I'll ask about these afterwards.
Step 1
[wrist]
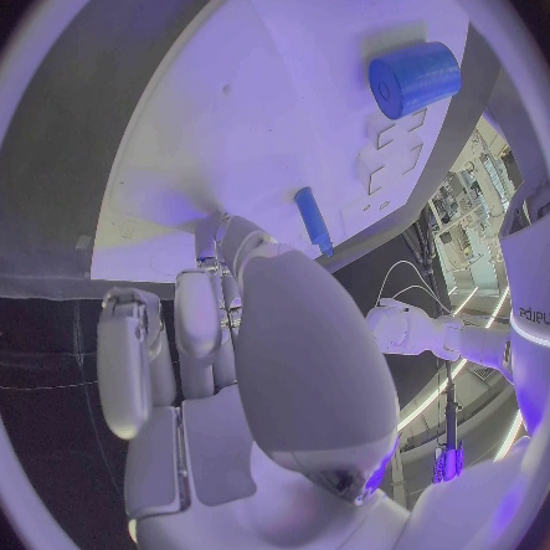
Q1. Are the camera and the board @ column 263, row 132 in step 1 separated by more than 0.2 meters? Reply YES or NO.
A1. NO.

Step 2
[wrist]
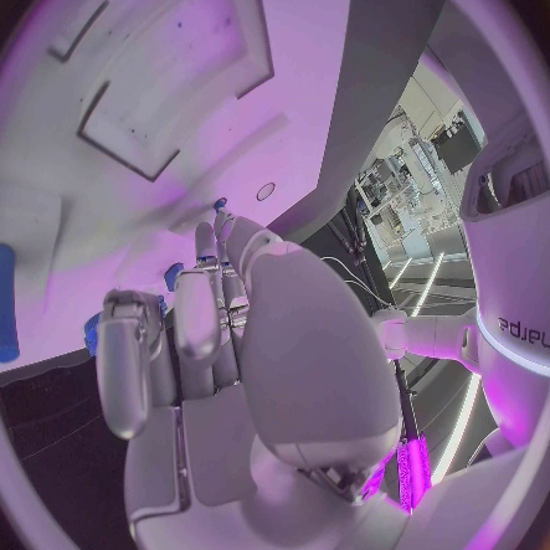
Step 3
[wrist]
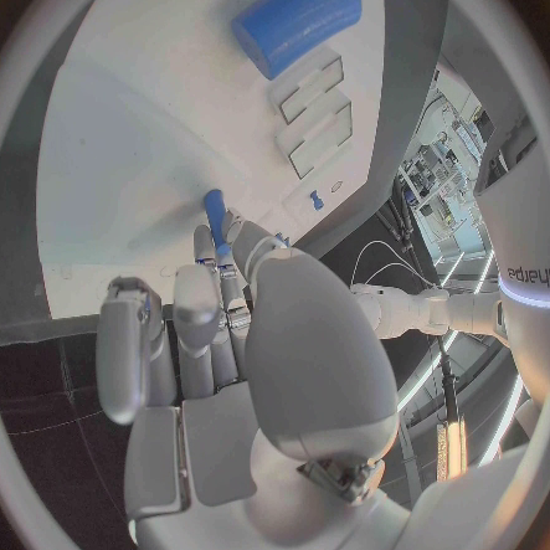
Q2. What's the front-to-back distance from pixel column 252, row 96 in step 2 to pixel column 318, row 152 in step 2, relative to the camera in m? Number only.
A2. 0.097

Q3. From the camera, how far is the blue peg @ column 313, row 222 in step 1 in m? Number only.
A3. 0.131

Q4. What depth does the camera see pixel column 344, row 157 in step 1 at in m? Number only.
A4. 0.135

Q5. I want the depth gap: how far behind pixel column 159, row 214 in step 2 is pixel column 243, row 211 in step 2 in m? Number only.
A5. 0.074

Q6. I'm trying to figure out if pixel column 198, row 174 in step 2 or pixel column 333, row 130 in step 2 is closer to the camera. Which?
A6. pixel column 198, row 174 in step 2

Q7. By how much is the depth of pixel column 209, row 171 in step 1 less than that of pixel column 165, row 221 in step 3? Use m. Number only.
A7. 0.028

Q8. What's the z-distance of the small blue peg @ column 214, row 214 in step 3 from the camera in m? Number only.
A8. 0.120

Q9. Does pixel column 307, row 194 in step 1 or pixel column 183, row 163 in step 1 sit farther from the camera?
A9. pixel column 307, row 194 in step 1

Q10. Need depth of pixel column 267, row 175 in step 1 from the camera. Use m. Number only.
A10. 0.127

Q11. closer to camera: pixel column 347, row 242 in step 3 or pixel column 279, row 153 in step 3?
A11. pixel column 279, row 153 in step 3

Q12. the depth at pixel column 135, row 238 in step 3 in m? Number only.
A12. 0.119

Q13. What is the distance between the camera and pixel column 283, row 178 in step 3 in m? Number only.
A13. 0.176

